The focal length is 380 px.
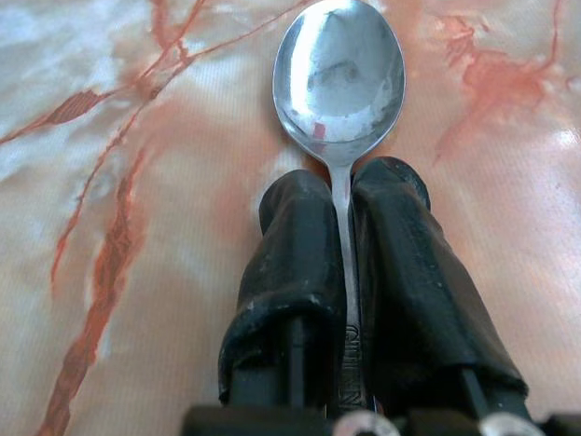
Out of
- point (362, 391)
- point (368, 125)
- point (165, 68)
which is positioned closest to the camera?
point (362, 391)

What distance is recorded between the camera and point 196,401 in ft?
0.269

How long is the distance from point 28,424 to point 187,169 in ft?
0.242

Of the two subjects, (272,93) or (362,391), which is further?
(272,93)

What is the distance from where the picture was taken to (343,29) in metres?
0.126

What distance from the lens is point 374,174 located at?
4.15 inches

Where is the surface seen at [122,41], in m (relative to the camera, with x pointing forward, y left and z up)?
(0.157, 0.072, 0.075)

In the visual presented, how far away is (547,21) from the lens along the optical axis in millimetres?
128

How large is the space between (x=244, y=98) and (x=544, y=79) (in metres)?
0.096

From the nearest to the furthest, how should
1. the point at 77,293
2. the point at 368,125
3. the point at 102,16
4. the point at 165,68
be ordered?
the point at 77,293 < the point at 368,125 < the point at 165,68 < the point at 102,16

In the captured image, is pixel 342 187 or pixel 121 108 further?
pixel 121 108

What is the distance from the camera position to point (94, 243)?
4.19 inches

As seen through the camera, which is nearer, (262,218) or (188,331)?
(188,331)

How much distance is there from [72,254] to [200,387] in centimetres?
5.5

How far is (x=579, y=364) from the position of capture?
76 millimetres

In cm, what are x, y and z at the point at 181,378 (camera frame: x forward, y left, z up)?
(8.5, 2.5, -3.6)

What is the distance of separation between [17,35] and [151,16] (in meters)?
0.065

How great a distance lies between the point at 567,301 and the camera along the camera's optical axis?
0.082m

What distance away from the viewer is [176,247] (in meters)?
0.102

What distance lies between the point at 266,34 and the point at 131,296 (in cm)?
10.4

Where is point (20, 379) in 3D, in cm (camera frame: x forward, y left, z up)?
(8.8, 6.4, -3.8)

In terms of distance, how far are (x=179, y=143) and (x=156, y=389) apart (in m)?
0.074

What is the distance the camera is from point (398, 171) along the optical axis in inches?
4.32
